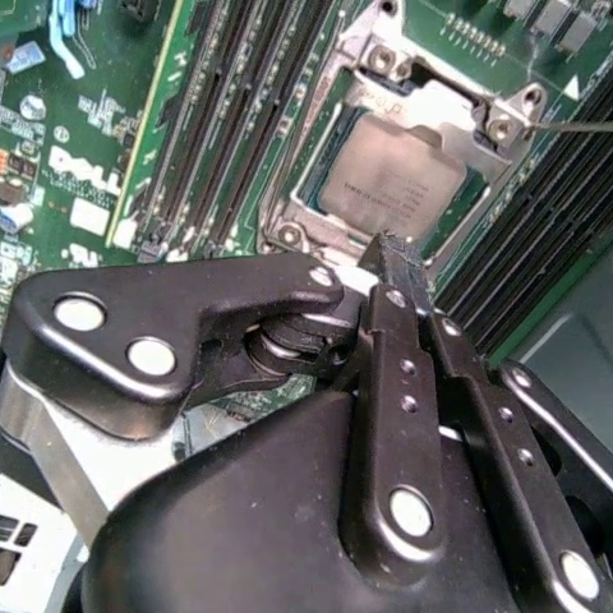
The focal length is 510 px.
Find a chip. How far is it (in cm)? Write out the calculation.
Pixel: (392, 181)
Edge pixels: (337, 155), (443, 212)
Size in pixels = sqrt((443 - 337)^2 + (212 - 155)^2) = 120 px
Real size ≈ 4.3 cm
Distance = focal length * real size / size in pixels = 510 * 4.3 / 120 = 18.3 cm
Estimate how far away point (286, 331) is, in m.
0.109
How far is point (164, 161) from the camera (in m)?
0.175
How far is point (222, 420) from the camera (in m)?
0.250
